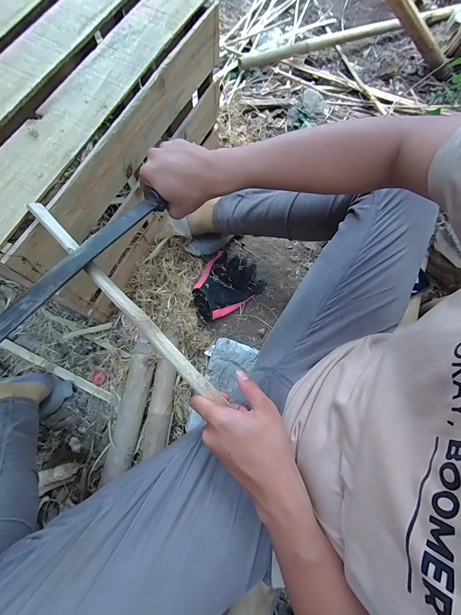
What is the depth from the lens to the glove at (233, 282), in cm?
67.4
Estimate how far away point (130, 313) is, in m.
0.330
